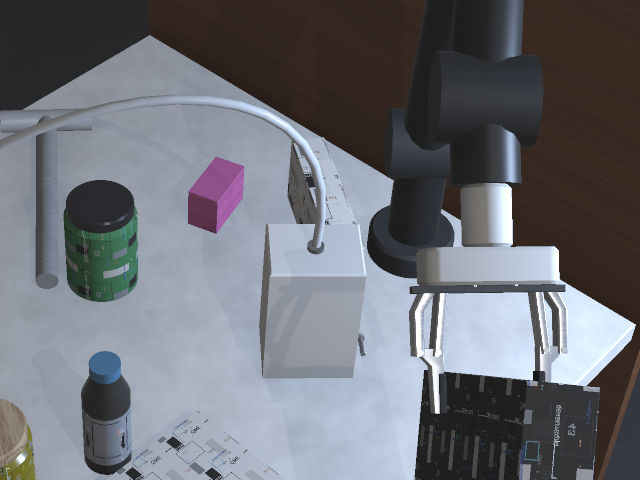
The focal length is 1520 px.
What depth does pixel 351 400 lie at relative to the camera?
1598 mm

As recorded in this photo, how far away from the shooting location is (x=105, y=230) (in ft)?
5.241

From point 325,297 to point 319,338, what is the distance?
0.061m

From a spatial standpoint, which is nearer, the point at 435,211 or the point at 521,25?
the point at 521,25

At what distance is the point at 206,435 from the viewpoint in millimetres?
1520

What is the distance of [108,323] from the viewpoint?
165.1 cm

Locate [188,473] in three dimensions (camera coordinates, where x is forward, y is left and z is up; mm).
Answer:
(1484, 128, -228)

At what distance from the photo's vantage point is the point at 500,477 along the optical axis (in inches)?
44.05

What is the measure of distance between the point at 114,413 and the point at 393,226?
17.02 inches

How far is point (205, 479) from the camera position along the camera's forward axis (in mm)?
1480

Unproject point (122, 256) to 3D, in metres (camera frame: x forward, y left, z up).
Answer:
(1.631, 0.212, -0.018)

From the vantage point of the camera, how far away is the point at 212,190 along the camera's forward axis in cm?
174.5

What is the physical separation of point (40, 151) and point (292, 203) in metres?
0.307

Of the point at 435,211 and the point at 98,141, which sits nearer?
the point at 435,211

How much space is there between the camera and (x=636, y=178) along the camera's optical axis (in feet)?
5.294

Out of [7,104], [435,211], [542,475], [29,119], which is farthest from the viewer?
[7,104]

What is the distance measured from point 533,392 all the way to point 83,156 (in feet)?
2.964
